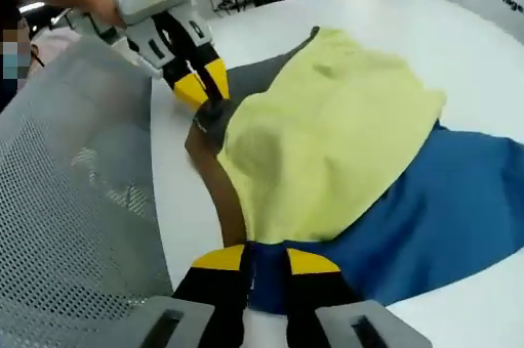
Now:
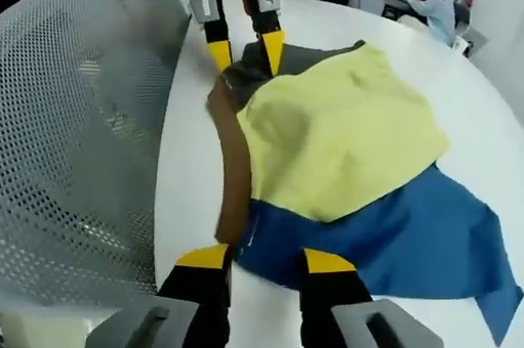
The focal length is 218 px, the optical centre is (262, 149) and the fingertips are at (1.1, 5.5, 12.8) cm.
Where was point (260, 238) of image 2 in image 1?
[261, 279]
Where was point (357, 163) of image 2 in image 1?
[346, 162]
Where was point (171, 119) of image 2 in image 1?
[160, 180]
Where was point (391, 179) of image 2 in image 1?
[390, 167]
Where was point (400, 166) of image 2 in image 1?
[397, 145]
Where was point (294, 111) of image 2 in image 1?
[266, 132]
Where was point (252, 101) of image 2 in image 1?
[227, 136]
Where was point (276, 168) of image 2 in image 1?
[263, 200]
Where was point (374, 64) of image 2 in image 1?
[336, 46]
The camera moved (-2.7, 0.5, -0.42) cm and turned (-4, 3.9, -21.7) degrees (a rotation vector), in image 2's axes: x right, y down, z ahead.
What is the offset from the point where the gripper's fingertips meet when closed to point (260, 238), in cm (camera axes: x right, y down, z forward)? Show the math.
In image 1: (261, 279)
Lens distortion: too large to triangulate
Estimated depth ≈ 11.9 cm
Right of the camera ≈ -0.1 cm
Down from the camera ≈ 5.1 cm
From the fingertips = (right, down, depth) − fingertips = (-0.1, 5.1, 11.9) − (1.1, 5.5, 12.8) = (-1.2, -0.4, -0.9) cm
Between the fingers? yes
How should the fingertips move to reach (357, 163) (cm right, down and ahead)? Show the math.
In image 1: (346, 162)
Lens distortion: too large to triangulate
Estimated depth ≈ 13.9 cm
Right of the camera ≈ 6.5 cm
Down from the camera ≈ 0.9 cm
From the fingertips = (right, down, depth) − fingertips = (6.5, 0.9, 13.9) − (1.1, 5.5, 12.8) = (5.4, -4.6, 1.1) cm
Between the fingers? no
